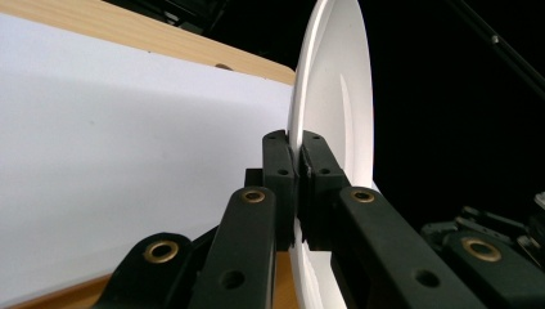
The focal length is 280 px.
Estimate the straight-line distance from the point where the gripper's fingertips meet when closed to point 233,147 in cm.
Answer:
22.2

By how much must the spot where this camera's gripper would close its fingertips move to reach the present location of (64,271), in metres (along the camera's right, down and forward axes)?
(-0.133, 0.067, 0.052)

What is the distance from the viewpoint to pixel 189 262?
0.191 ft

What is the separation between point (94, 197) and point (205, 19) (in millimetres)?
1062

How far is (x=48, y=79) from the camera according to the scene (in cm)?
22.2

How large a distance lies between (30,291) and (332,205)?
0.569ft

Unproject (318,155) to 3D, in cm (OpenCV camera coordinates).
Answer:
(1.5, 0.0, 9.4)

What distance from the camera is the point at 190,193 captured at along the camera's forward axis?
9.94 inches

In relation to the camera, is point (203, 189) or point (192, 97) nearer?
point (203, 189)

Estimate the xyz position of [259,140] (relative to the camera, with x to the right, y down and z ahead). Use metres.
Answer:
(-0.018, -0.018, 0.369)

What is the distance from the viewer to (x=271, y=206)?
0.071m

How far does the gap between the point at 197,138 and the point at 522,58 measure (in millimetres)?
1054

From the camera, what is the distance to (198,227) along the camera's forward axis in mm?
238

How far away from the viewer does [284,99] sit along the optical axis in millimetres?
489

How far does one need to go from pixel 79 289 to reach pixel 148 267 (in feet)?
0.467

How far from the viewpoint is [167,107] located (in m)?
0.292

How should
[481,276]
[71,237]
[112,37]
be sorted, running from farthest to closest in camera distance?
[112,37]
[71,237]
[481,276]

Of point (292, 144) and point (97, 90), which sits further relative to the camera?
point (97, 90)

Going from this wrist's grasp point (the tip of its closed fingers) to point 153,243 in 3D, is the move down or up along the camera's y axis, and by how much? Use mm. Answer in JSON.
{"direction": "down", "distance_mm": 18}

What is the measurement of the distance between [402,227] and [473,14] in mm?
1172

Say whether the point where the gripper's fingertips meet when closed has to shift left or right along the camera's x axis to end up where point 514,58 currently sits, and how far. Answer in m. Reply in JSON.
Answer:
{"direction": "right", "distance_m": 0.748}

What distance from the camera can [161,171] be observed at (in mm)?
244

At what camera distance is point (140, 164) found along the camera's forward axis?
9.26 inches

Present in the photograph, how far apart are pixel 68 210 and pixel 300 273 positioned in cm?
16.6

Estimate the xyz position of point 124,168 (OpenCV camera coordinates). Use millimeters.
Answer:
(-120, 11, 224)

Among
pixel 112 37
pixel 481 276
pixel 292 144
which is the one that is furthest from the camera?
pixel 112 37

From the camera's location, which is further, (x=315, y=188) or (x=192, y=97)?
(x=192, y=97)
